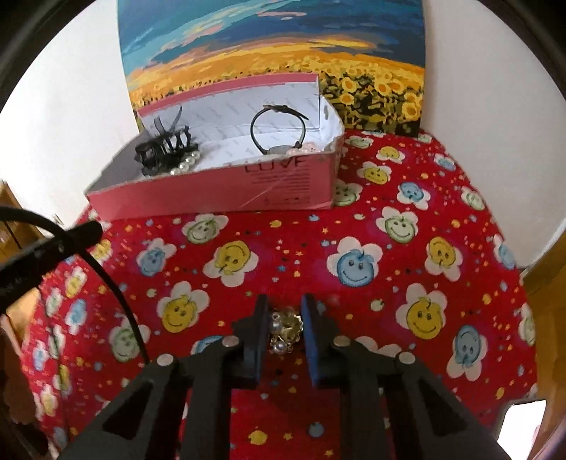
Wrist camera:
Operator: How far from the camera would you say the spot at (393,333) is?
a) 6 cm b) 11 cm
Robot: b
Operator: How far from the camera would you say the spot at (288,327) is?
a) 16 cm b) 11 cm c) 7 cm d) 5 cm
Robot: b
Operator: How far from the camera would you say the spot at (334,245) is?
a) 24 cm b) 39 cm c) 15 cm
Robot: c
